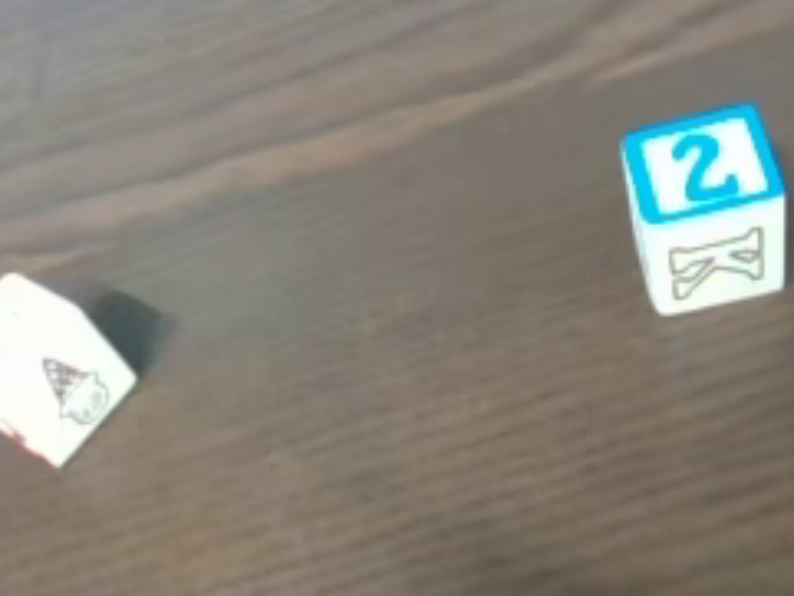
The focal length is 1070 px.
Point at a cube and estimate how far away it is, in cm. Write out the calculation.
Position in the image: (703, 176)
Edges: (690, 118), (727, 302)
Size in the image = sqrt((727 - 690)^2 + (302 - 118)^2) = 188 px
Physical size: about 4.0 cm
Distance = focal length * physical size / size in the image = 1070 * 4.0 / 188 = 22.8 cm
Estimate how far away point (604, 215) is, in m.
0.26
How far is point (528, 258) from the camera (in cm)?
26.1
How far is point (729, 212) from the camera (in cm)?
21.6
